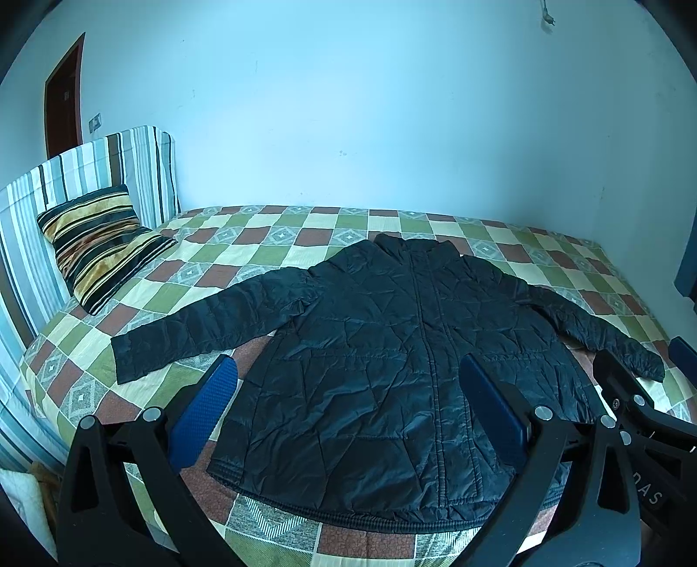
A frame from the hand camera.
> Is the checked bed at 270,244 more distant from the camera than 0.32 m? Write 1 for yes and 0 for no.
1
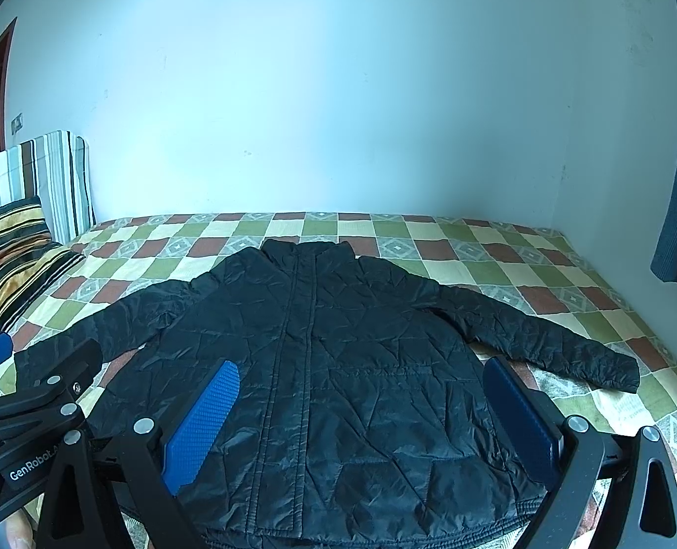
> Is the spot at pixel 107,329 more distant from the camera than 0.2 m? Write 1 for yes and 0 for no.
1
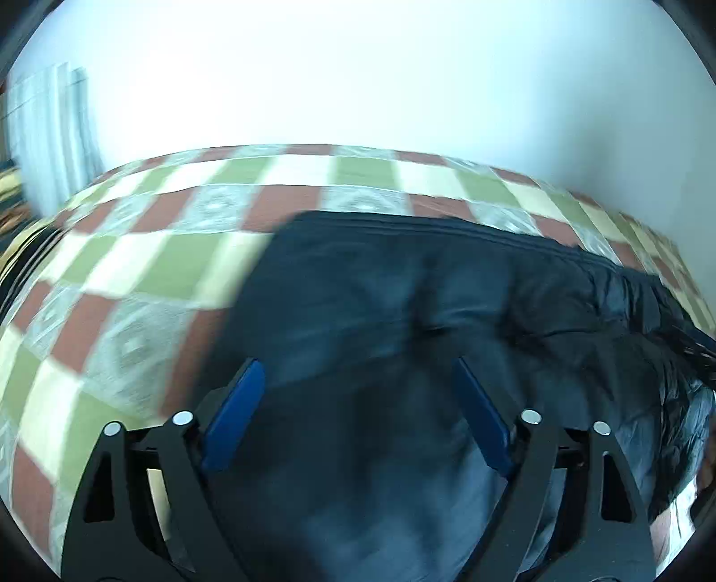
> Is the spot at pixel 325,208 more distant from the camera than 0.4 m? Write 1 for yes and 0 for no.
0
